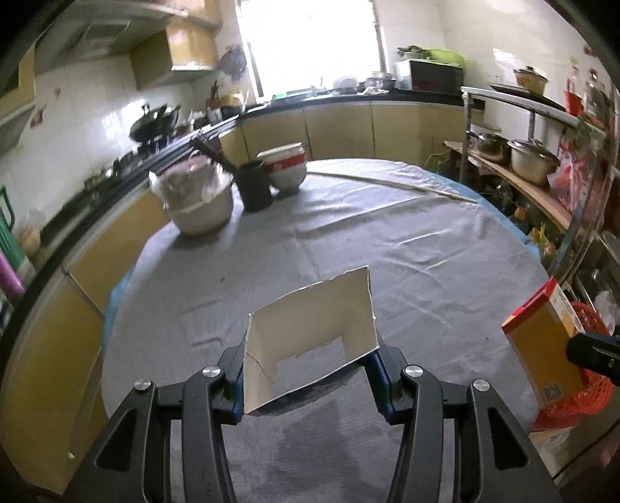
### Depth check: is the opened blue carton at (310, 341) in front of the black cup at (254, 186) from the camera's point of view? Write 1 for yes and 0 for no.
1

### What's the camera's distance to the covered basin at (202, 205)? [m] Number only.
0.439

### Out of the grey tablecloth at (388, 240) and the surface at (173, 257), which one is the farther away?
surface at (173, 257)

